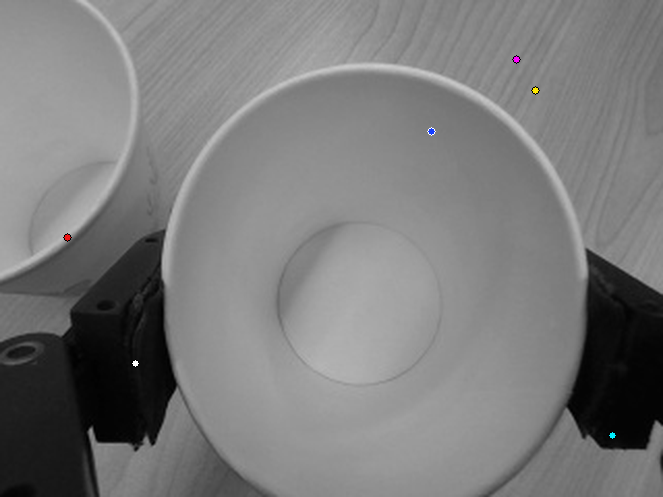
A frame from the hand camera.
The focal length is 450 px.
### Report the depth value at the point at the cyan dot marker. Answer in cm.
7.6 cm

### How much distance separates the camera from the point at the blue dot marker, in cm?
9.1 cm

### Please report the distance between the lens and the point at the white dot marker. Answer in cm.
6.8 cm

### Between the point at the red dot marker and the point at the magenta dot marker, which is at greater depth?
the point at the magenta dot marker

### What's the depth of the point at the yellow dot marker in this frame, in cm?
19.8 cm

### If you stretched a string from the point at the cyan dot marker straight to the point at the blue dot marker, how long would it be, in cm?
6.2 cm

